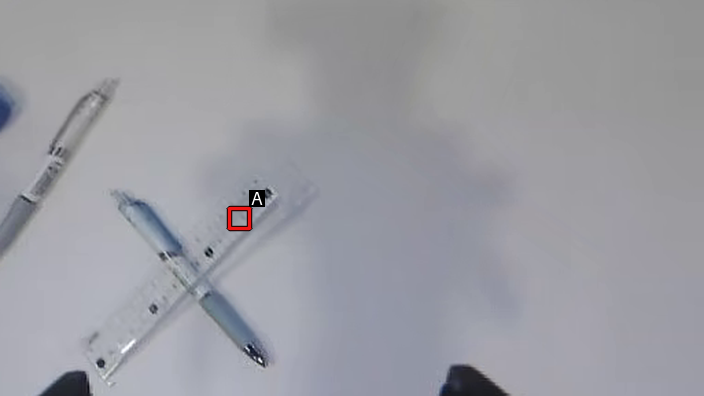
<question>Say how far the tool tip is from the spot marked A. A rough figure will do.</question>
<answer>approximately 0.27 metres</answer>
